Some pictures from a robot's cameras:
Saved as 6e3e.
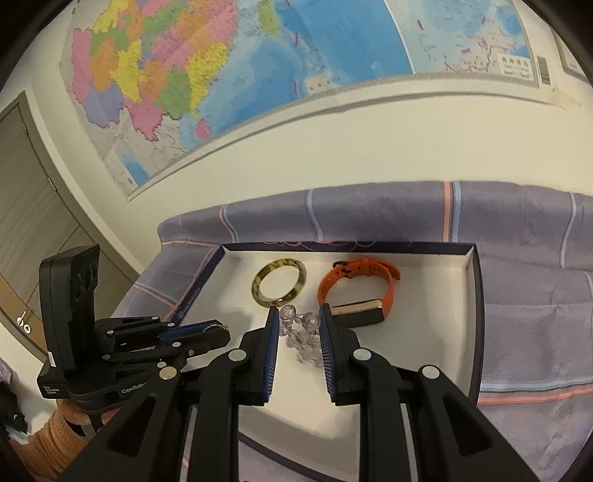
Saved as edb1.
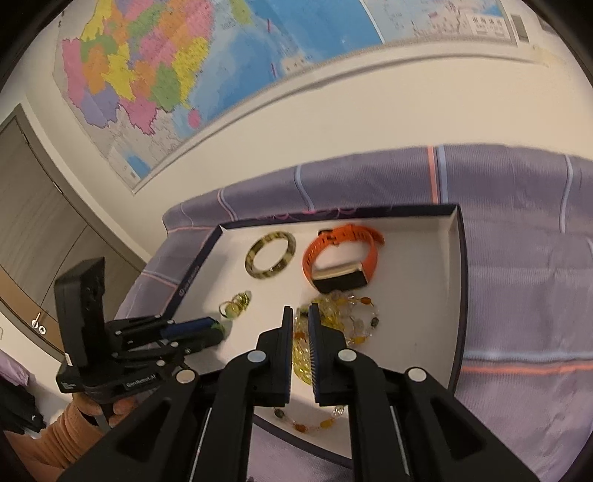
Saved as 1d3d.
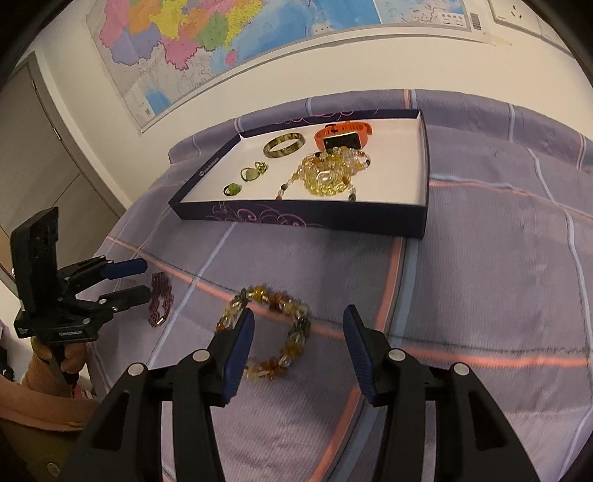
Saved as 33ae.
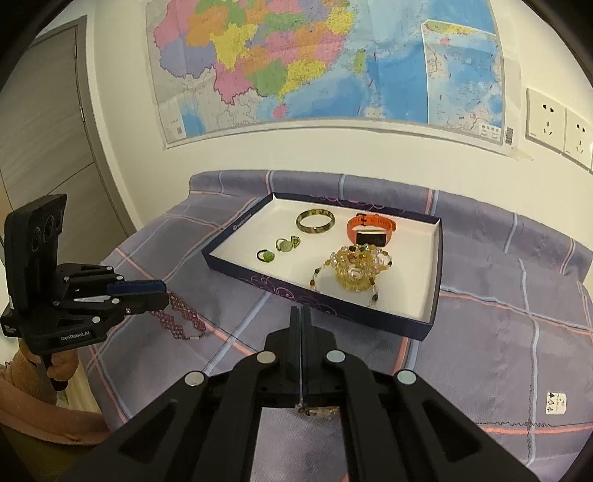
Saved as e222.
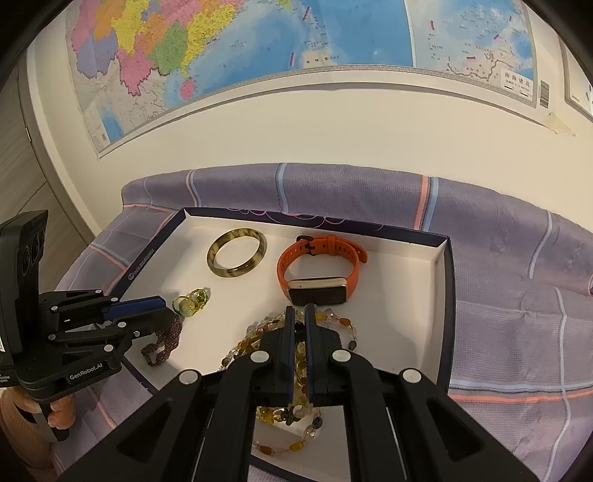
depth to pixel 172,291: 8.2 in.
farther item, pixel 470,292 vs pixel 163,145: Pixel 163,145.
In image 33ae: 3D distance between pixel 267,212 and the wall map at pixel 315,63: 11.6 in.
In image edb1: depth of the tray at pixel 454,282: 5.4 in.
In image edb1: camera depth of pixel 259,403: 2.6 in.
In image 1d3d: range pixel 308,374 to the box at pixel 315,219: 4.5 in.
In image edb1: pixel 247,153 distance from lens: 11.9 in.
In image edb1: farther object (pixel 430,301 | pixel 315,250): Pixel 315,250.
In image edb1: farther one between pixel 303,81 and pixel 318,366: Pixel 303,81.
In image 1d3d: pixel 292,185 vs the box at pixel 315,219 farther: Pixel 292,185.
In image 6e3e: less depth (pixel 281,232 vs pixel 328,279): Pixel 328,279.
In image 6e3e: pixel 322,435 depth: 5.0 in.
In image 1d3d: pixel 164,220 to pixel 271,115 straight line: 10.6 in.
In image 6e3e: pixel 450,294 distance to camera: 6.1 in.
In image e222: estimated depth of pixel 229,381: 2.5 in.
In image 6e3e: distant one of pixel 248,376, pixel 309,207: Pixel 309,207.
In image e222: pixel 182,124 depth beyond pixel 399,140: 3.2 in.
